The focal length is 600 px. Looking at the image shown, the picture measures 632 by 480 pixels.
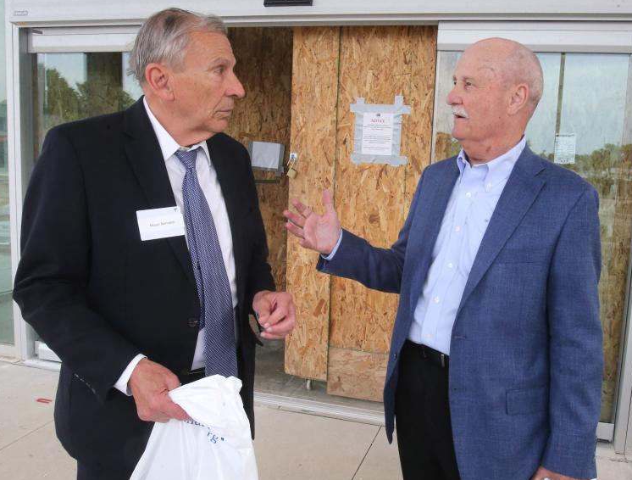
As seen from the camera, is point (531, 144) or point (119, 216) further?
point (531, 144)

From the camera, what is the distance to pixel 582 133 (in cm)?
379

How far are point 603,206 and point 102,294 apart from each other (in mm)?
3248

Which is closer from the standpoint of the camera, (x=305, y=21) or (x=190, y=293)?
(x=190, y=293)

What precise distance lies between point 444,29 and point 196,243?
2.73 m

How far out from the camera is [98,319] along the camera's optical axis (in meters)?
1.68

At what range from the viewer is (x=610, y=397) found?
3.87 metres

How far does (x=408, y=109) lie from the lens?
4.23 metres

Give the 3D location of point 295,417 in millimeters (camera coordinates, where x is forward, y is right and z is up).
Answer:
(4305, -149, -1284)

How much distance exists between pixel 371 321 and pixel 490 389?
2.75 m

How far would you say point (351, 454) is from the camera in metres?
3.74

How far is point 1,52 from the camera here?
522cm

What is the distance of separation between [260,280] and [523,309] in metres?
0.92

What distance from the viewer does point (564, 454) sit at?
165 centimetres

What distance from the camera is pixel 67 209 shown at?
65.8 inches

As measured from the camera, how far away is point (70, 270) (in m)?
1.70

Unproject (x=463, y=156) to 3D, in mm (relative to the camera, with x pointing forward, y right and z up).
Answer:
(1996, 494, 278)

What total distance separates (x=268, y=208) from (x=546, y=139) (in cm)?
346

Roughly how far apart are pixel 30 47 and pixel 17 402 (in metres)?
2.83

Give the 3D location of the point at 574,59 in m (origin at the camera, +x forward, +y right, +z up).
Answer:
(3.72, 1.62, 1.12)

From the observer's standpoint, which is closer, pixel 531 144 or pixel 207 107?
pixel 207 107
